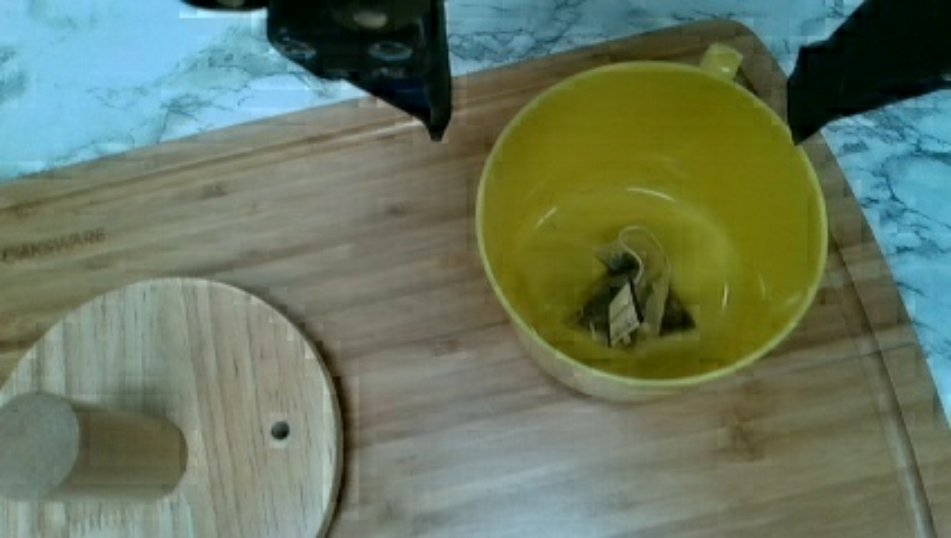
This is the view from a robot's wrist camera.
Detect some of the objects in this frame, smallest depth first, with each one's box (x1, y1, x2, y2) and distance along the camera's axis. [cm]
1. tea bag: [574, 226, 693, 347], 26.4 cm
2. round wooden lid: [0, 278, 341, 538], 26.7 cm
3. yellow mug: [475, 45, 828, 399], 26.9 cm
4. wooden cutting board: [0, 22, 951, 538], 31.8 cm

